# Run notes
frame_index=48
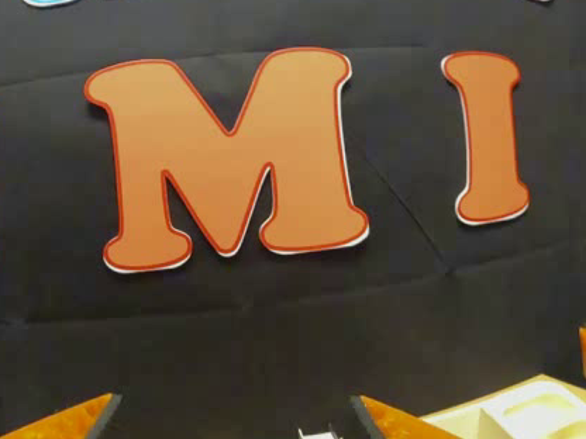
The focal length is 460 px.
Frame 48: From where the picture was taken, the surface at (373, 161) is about 64.7 centimetres away.
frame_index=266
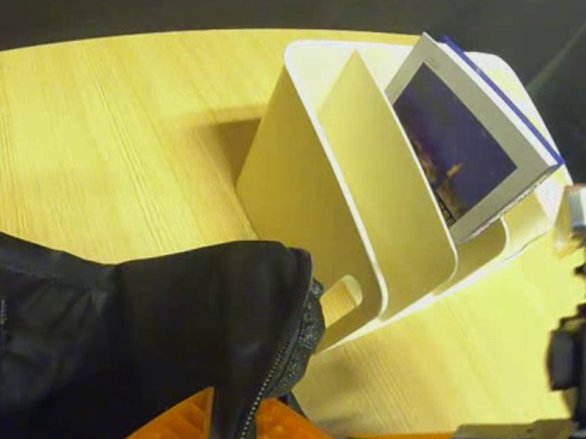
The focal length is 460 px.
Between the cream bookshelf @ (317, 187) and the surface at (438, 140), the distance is 12.3 centimetres.
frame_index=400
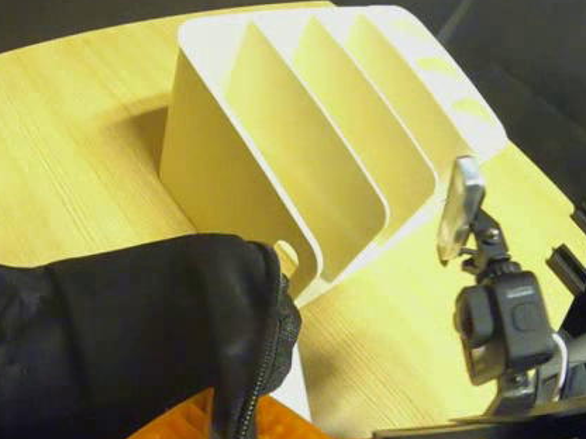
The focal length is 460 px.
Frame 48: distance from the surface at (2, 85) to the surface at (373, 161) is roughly 57.5 centimetres
